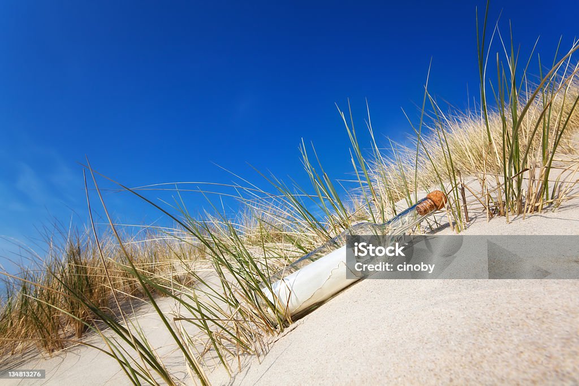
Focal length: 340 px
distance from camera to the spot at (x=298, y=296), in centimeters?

The estimated depth of the spot at (x=298, y=296) from the camera is 45.3 centimeters.

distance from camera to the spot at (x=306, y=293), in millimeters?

In this image, the depth of the spot at (x=306, y=293) is roughly 453 millimeters.

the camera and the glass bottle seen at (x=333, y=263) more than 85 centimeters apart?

no

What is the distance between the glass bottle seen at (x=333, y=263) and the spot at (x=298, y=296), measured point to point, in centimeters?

Taking depth into account, the glass bottle seen at (x=333, y=263) and the spot at (x=298, y=296) are 6.4 centimeters apart.

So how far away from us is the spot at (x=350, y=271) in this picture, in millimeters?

The distance between the lens and the spot at (x=350, y=271) is 464 millimeters.

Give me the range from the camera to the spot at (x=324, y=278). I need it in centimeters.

The spot at (x=324, y=278) has a depth from the camera of 45.4 centimeters.

